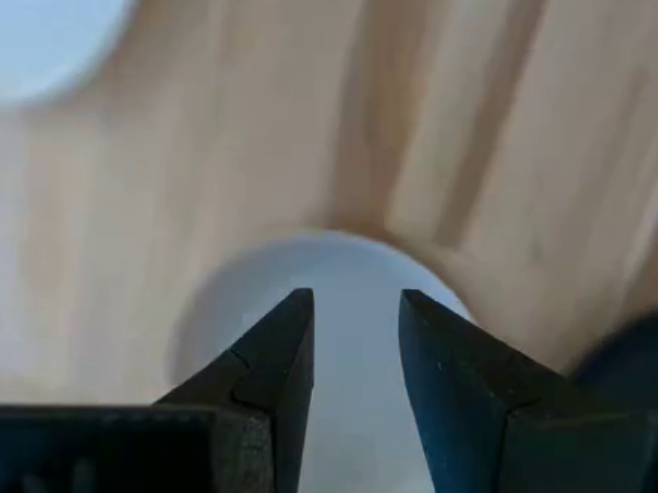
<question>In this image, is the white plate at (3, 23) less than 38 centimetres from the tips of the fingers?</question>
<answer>yep</answer>
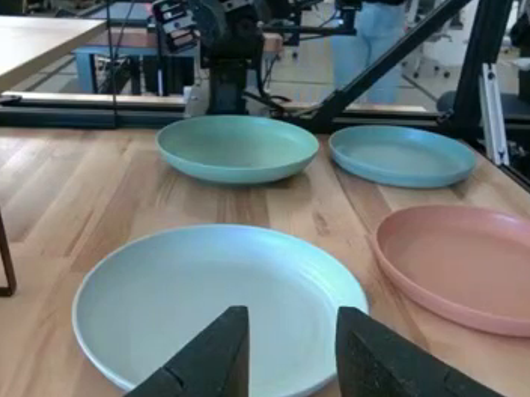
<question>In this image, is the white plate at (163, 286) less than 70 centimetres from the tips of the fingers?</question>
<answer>yep</answer>
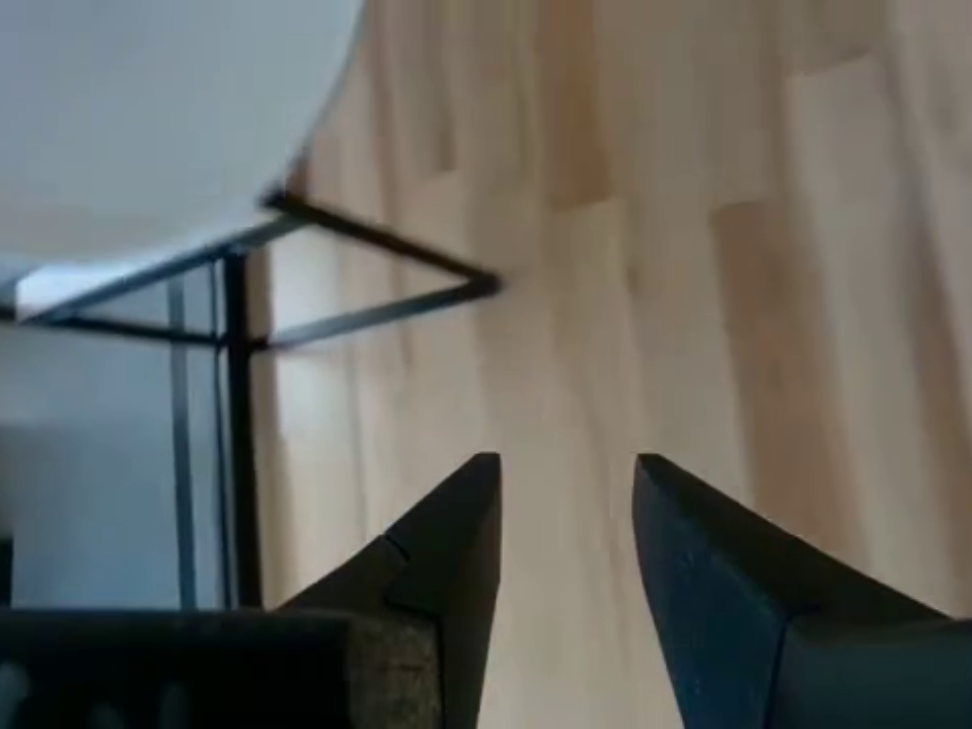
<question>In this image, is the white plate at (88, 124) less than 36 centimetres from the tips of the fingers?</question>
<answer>yep</answer>
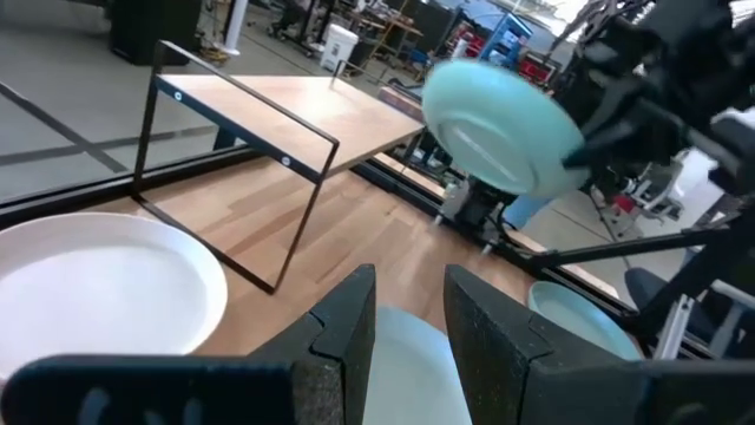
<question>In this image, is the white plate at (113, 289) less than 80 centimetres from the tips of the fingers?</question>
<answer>yep</answer>
